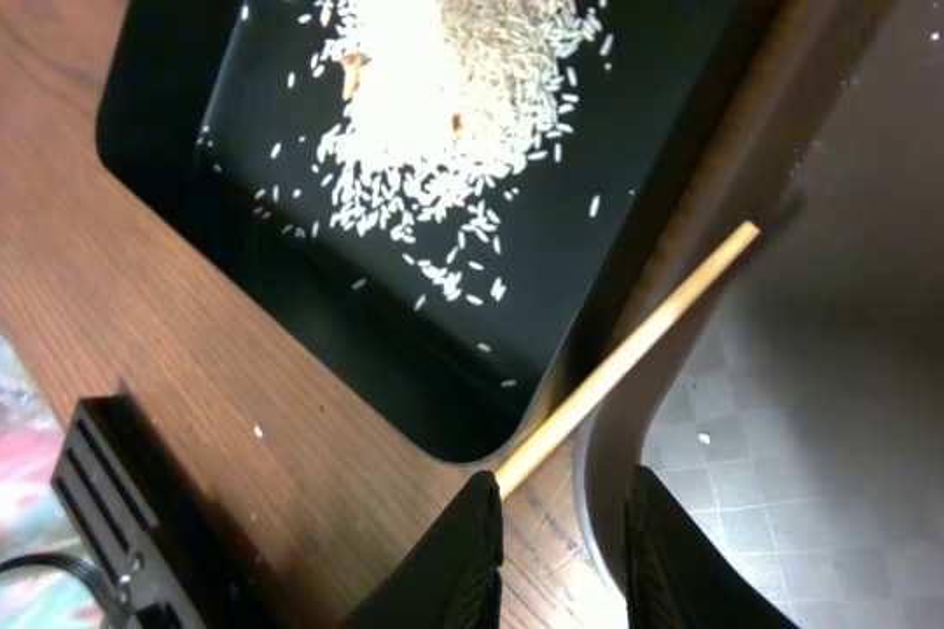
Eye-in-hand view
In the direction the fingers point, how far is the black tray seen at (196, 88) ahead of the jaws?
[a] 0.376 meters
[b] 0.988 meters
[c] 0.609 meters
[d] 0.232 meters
d
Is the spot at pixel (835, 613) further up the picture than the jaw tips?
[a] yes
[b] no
b
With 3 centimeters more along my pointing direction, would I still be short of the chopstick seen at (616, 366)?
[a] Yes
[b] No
a
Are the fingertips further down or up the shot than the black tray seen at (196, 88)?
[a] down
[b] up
a
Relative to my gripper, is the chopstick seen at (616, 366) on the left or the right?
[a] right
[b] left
a
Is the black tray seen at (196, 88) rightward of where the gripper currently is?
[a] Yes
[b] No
b
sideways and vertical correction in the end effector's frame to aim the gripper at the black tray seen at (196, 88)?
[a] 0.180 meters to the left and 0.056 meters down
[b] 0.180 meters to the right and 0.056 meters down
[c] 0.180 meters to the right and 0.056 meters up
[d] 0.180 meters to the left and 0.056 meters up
d
